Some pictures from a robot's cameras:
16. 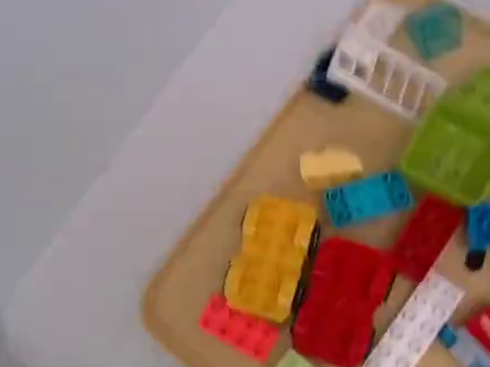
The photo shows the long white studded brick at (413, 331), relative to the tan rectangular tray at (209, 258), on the right.
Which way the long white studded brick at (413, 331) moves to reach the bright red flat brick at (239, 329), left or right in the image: left.
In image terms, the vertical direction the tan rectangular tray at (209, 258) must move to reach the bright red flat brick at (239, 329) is down.
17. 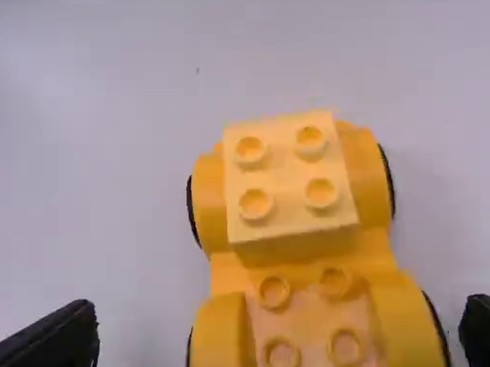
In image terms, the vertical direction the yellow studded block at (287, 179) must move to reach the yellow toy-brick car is down.
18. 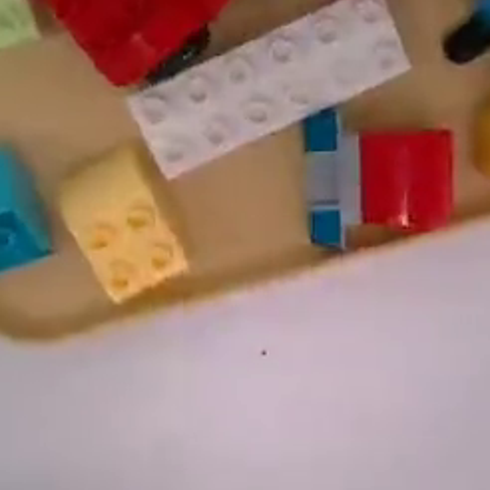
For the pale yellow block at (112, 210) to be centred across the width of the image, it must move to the right.
